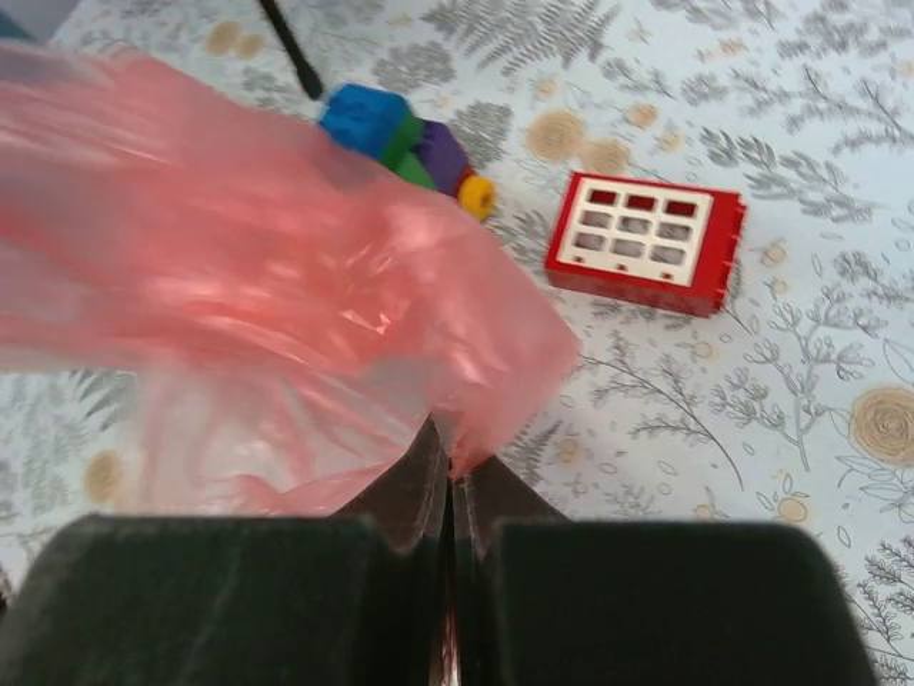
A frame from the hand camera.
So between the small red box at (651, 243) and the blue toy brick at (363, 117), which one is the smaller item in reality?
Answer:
blue toy brick
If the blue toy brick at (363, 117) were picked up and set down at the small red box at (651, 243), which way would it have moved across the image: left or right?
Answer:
right
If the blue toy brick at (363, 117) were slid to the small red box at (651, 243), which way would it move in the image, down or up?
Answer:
down
